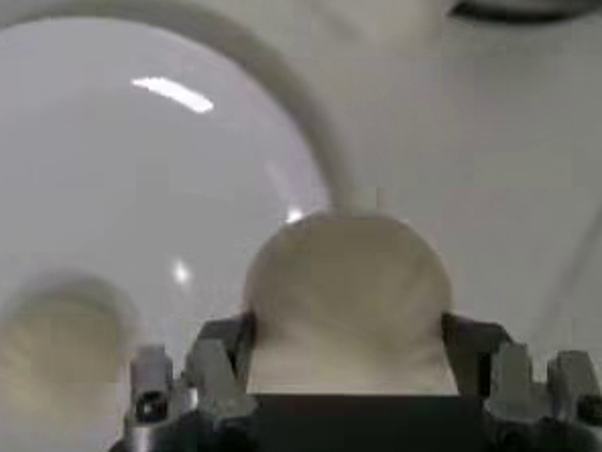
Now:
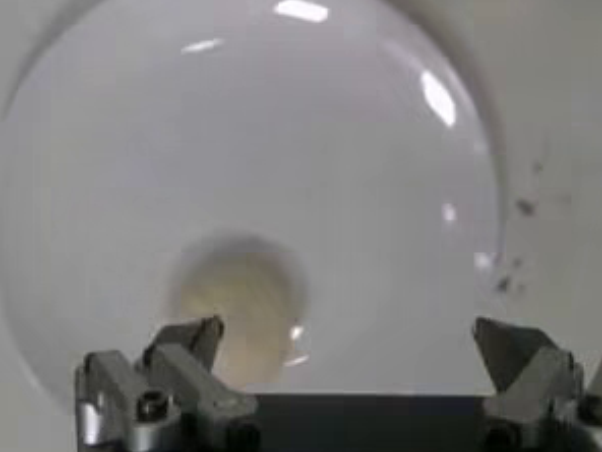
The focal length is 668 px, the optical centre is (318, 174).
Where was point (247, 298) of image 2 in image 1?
[72, 332]
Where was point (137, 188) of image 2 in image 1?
out of view
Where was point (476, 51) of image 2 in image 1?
[349, 153]
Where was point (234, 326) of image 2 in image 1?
[56, 361]
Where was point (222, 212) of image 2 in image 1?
[69, 252]
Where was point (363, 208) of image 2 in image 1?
[207, 275]
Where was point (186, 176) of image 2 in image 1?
[40, 211]
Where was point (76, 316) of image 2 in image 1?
out of view
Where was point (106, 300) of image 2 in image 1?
out of view
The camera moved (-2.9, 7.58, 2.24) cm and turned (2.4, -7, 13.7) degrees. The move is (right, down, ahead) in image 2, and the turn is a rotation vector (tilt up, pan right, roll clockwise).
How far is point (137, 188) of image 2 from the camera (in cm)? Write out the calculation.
Same point in image 1: out of view, so can't triangulate
Depth: about 41.5 cm
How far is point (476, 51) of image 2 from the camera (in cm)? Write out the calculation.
Same point in image 1: (349, 153)
Lens distortion: small
Without the rotation = (349, 153) rotated by (-2.4, 7, -13.7) degrees = (428, 164)
Shift in y = 164 - 51 = 113 px
Pixels from centre = 164 - 174 = -10 px
Depth = (focal length * move down - pixels from centre * move ahead) / shift = (668 * 7.58 - (-10) * 2.24) / 113 = (5063.44 - (-22.4)) / 113 = 5085.84 / 113 = 45.0 cm
